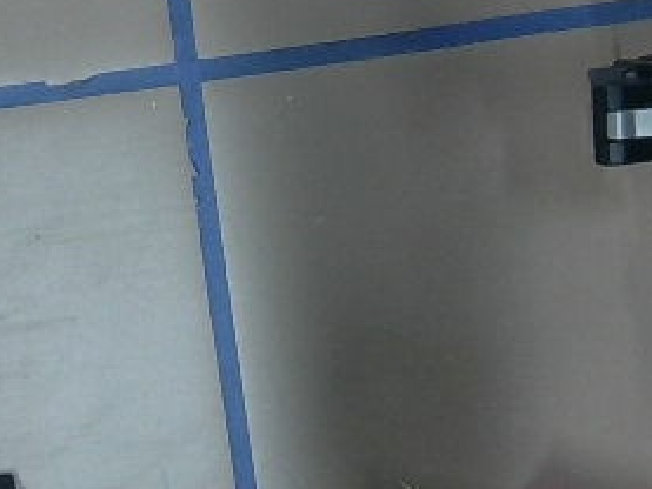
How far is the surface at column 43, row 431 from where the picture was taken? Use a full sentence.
The surface at column 43, row 431 sits 508 millimeters from the camera.
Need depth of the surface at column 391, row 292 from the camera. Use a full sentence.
The estimated depth of the surface at column 391, row 292 from the camera is 507 millimeters.
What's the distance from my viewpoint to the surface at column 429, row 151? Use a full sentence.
Seen from the camera, the surface at column 429, row 151 lies at a depth of 497 millimeters.
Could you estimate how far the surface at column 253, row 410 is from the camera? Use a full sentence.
In camera coordinates, the surface at column 253, row 410 has a depth of 512 millimeters.
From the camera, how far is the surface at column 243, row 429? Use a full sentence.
From the look of it, the surface at column 243, row 429 is 513 millimeters from the camera.
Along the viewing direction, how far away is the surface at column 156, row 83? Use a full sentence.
From where the picture was taken, the surface at column 156, row 83 is about 485 millimeters away.
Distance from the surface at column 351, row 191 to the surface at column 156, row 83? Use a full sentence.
Between the surface at column 156, row 83 and the surface at column 351, row 191, the distance is 100 millimeters.
